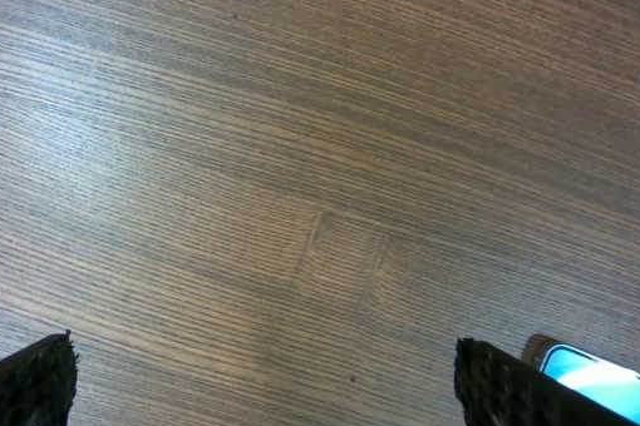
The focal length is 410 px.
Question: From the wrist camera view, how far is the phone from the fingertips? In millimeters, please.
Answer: approx. 230 mm

